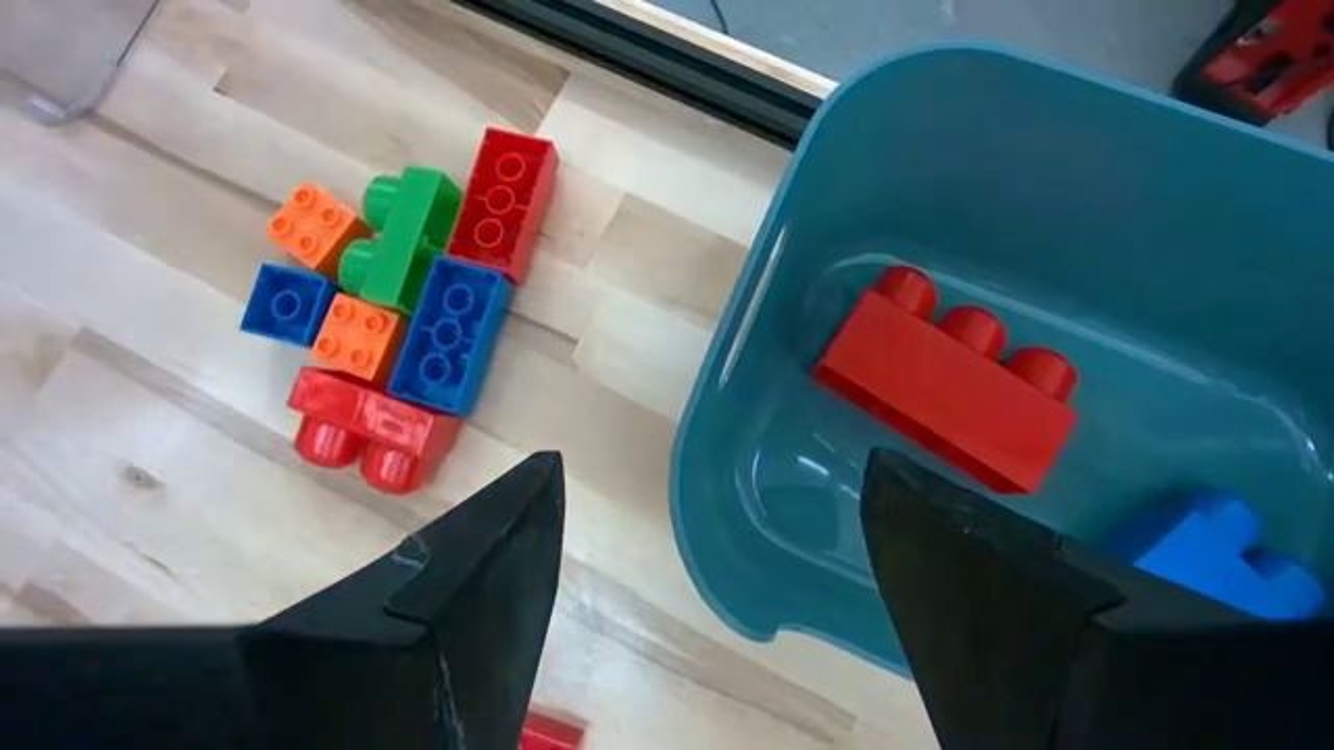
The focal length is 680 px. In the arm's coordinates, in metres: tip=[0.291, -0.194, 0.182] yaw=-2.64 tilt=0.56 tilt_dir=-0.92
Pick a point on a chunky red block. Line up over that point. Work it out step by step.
Chunky red block: at (511, 184)
Where the gripper would land: (729, 496)
Gap right in the image ≈ -0.095 m
Gap up in the image ≈ 0.139 m
Image right, in the arm's axes = (cos(yaw), sin(yaw)) = (cos(-2.64), sin(-2.64)) = (-0.877, -0.481)
Image up, in the arm's axes = (-sin(yaw), cos(yaw)) = (0.481, -0.877)
Move = gap right × image right + gap up × image up = -0.095 × (-0.877, -0.481) + 0.139 × (0.481, -0.877) = (0.150, -0.076) m
New position = tip + move = (0.291, -0.194) + (0.150, -0.076) = (0.441, -0.270) m
Distance to move = √(0.150² + (-0.076)²) = 0.168 m
Lined up already (within 0.02 m)? 0.168 ≥ 0.02, so no
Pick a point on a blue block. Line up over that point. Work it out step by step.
Blue block: at (438, 376)
Where the gripper would land: (729, 496)
Gap right in the image ≈ -0.126 m
Gap up in the image ≈ 0.052 m
Image right, in the arm's axes = (cos(yaw), sin(yaw)) = (cos(-2.64), sin(-2.64)) = (-0.877, -0.481)
Image up, in the arm's axes = (-sin(yaw), cos(yaw)) = (0.481, -0.877)
Move = gap right × image right + gap up × image up = -0.126 × (-0.877, -0.481) + 0.052 × (0.481, -0.877) = (0.136, 0.015) m
New position = tip + move = (0.291, -0.194) + (0.136, 0.015) = (0.427, -0.179) m
Distance to move = √(0.136² + 0.015²) = 0.137 m
Lined up already (within 0.02 m)? 0.137 ≥ 0.02, so no
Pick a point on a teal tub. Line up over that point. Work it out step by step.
Teal tub: at (1099, 211)
Where the gripper would land: (729, 496)
Gap right in the image ≈ 0.131 m
Gap up in the image ≈ 0.098 m
Image right, in the arm's axes = (cos(yaw), sin(yaw)) = (cos(-2.64), sin(-2.64)) = (-0.877, -0.481)
Image up, in the arm's axes = (-sin(yaw), cos(yaw)) = (0.481, -0.877)
Move = gap right × image right + gap up × image up = 0.131 × (-0.877, -0.481) + 0.098 × (0.481, -0.877) = (-0.068, -0.149) m
New position = tip + move = (0.291, -0.194) + (-0.068, -0.149) = (0.223, -0.343) m
Distance to move = √((-0.068)² + (-0.149)²) = 0.164 m
Lined up already (within 0.02 m)? 0.164 ≥ 0.02, so no
